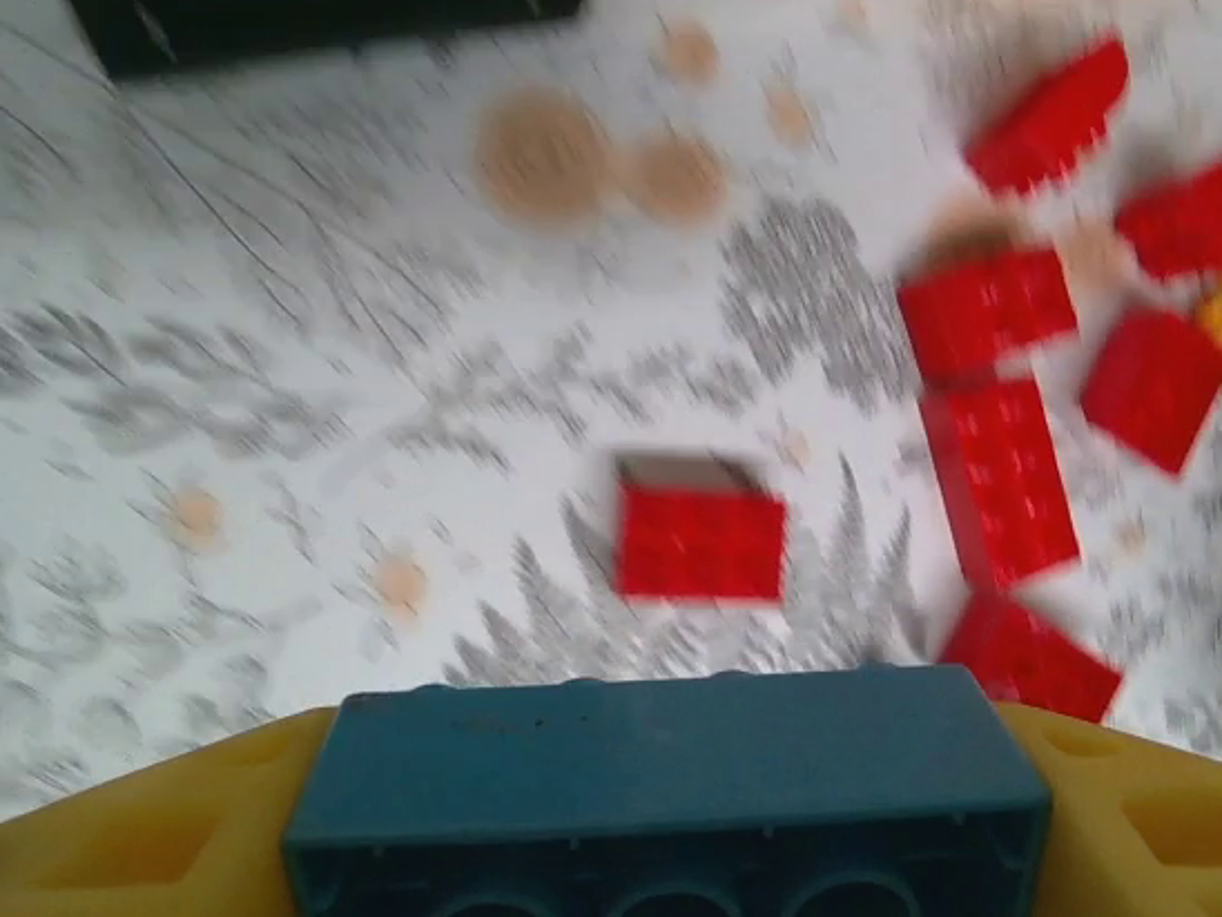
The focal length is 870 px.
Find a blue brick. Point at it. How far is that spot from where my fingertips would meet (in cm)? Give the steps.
Where the fingertips would meet: pixel (666, 750), depth ≈ 9.4 cm
Blue brick: pixel (812, 819), depth ≈ 7.0 cm
Forward = object depth − fingertip depth = 7.0 − 9.4 = -2.4 cm
Right of the fingertips ≈ 1.1 cm
Down from the fingertips ≈ -0.3 cm
Distance = √(forward² + right² + down²) = √((-2.4)² + 1.1² + (-0.3)²) = 2.7 cm
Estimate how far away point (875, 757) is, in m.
0.076
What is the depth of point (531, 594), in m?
0.256
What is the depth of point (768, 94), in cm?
27.3
